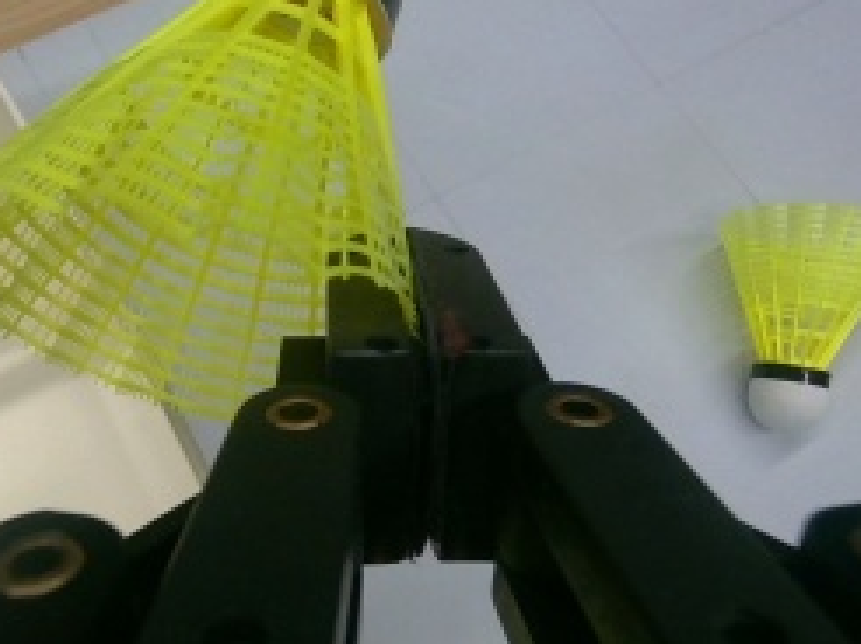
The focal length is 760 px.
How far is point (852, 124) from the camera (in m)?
0.34
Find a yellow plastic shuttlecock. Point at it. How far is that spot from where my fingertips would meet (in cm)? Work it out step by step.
Where the fingertips would meet: pixel (391, 310), depth ≈ 10.8 cm
Yellow plastic shuttlecock: pixel (813, 250), depth ≈ 26.3 cm
Ahead = object depth − fingertip depth = 26.3 − 10.8 = 15.5 cm
Right of the fingertips ≈ 15.4 cm
Down from the fingertips ≈ -2.8 cm
Distance = √(ahead² + right² + down²) = √(15.5² + 15.4² + (-2.8)²) = 22.0 cm
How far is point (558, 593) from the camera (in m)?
0.08
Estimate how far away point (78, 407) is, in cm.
27.7
